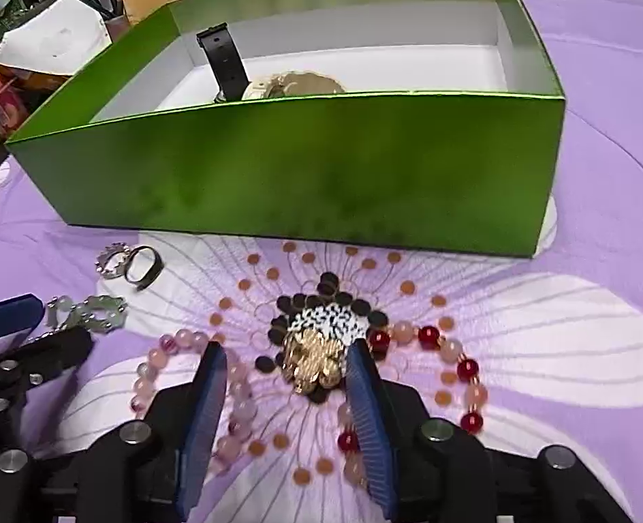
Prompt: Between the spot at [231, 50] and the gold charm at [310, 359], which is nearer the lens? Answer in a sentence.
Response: Checking the gold charm at [310, 359] against the spot at [231, 50], the one with less depth is the gold charm at [310, 359].

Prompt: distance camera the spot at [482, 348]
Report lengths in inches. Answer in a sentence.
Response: The spot at [482, 348] lies at roughly 5.5 inches from the camera.

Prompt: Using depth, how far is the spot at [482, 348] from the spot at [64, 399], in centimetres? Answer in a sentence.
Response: Measured in 3D, the distance from the spot at [482, 348] to the spot at [64, 399] is 17.9 centimetres.

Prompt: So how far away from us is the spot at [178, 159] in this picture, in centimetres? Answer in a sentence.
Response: The spot at [178, 159] lies at roughly 16.4 centimetres from the camera.

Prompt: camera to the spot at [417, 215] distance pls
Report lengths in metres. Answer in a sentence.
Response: In this image, the depth of the spot at [417, 215] is roughly 0.157 metres.

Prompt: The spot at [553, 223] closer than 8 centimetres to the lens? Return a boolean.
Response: False

